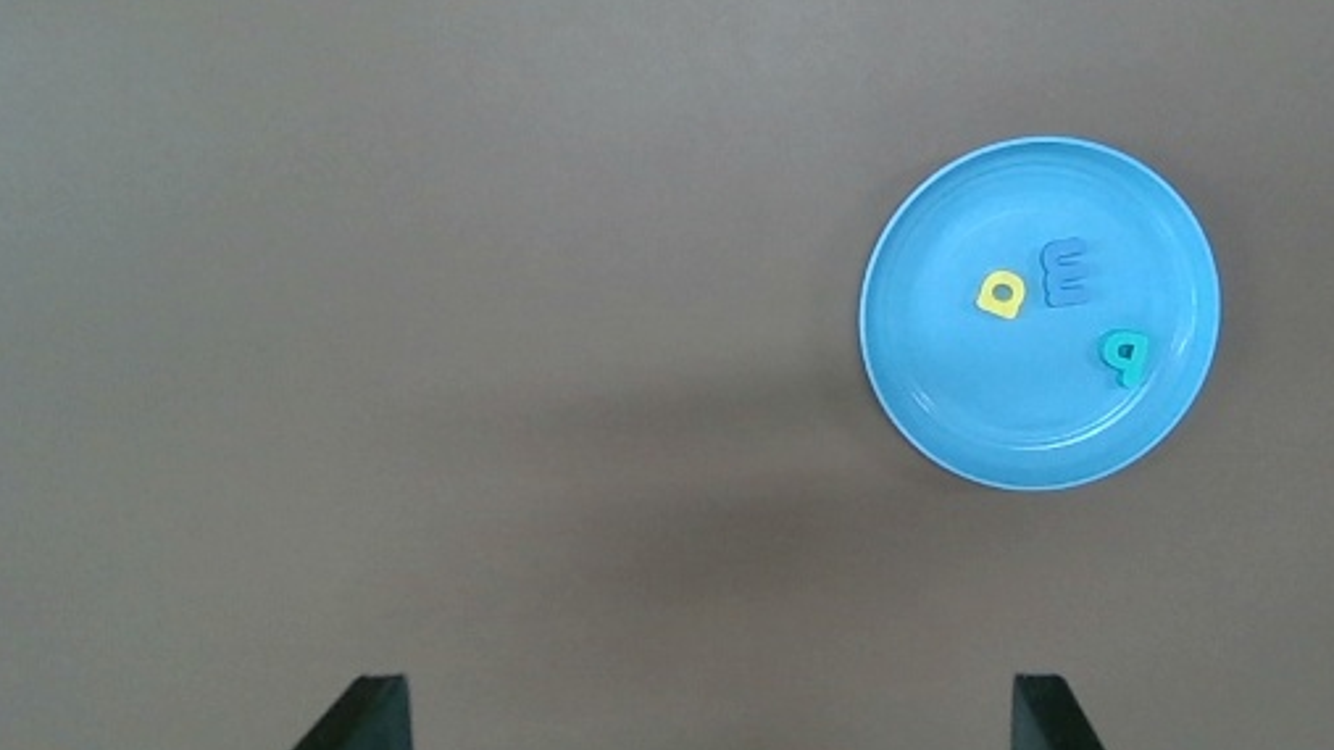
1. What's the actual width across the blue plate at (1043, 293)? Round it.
approx. 0.19 m
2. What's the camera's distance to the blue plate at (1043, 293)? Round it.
approx. 0.57 m
